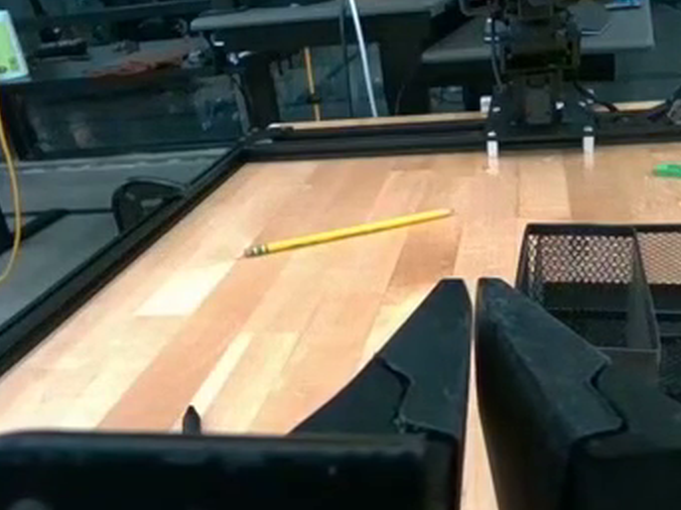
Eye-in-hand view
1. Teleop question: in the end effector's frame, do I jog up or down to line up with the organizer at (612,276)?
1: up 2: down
2
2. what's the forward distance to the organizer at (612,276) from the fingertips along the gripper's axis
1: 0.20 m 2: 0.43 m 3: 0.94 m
1
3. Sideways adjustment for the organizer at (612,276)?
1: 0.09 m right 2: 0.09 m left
1
